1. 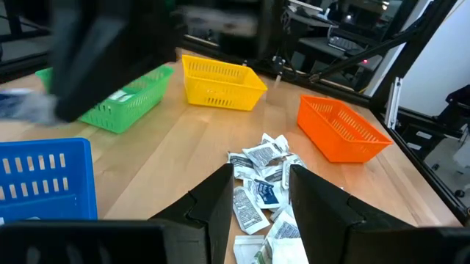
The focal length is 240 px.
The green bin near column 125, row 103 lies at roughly 284 millimeters from the camera.
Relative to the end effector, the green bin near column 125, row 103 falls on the left.
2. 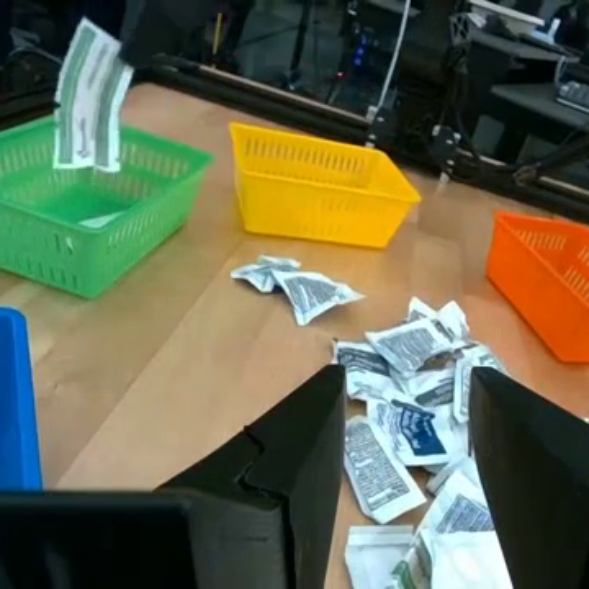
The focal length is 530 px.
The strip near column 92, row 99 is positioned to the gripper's left.
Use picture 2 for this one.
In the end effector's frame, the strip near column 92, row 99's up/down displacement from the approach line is 61 millimeters up.
